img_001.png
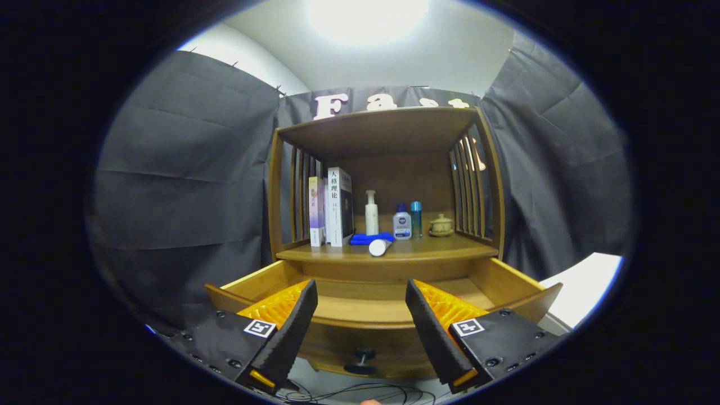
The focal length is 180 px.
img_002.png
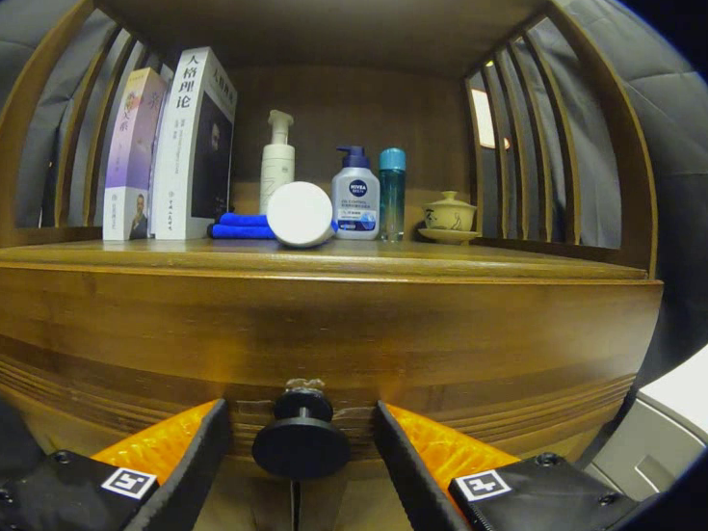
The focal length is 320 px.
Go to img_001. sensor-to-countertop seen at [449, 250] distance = 40.2 cm.
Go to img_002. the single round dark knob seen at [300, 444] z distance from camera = 10.6 cm.
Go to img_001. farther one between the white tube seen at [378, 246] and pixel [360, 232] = Pixel [360, 232].
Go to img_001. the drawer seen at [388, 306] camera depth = 33.7 cm.
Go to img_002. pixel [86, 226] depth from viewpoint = 26.0 cm.
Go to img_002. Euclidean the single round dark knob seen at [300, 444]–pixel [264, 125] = 51.6 cm.
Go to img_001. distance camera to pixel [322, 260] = 40.0 cm.
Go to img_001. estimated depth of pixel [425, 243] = 50.7 cm.
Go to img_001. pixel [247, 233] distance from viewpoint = 84.4 cm.
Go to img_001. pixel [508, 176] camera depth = 93.3 cm.
